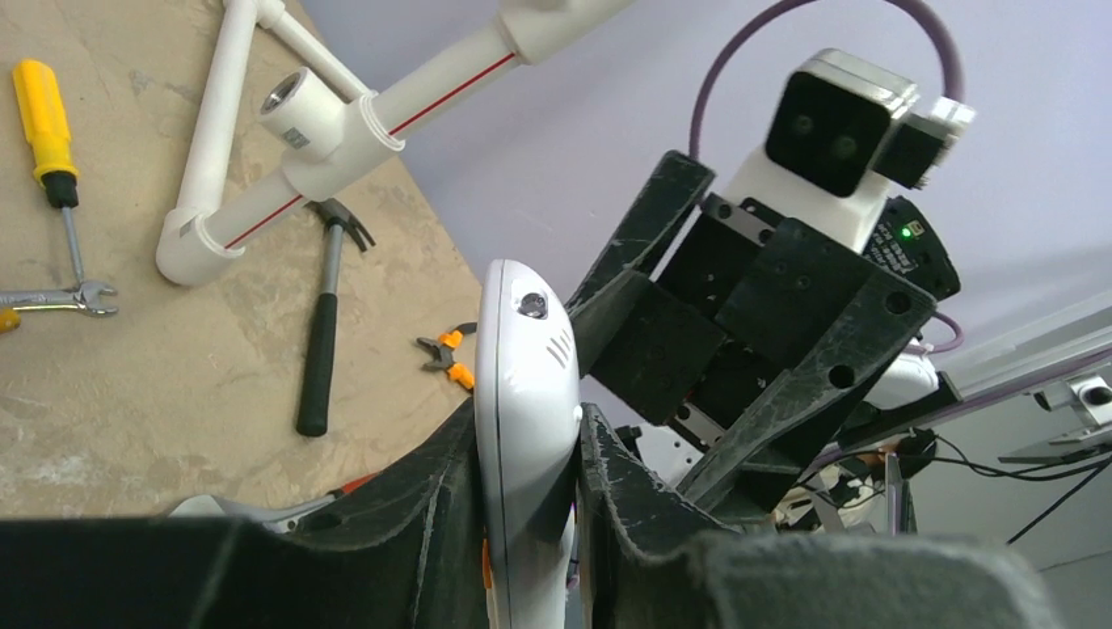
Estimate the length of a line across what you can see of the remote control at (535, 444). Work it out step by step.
Real span ≈ 2.0 cm
Edges: (476, 444), (576, 444)
Span in pixels = 576 - 476 = 100 px
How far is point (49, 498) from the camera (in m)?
0.26
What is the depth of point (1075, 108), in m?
0.65
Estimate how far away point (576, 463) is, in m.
0.12
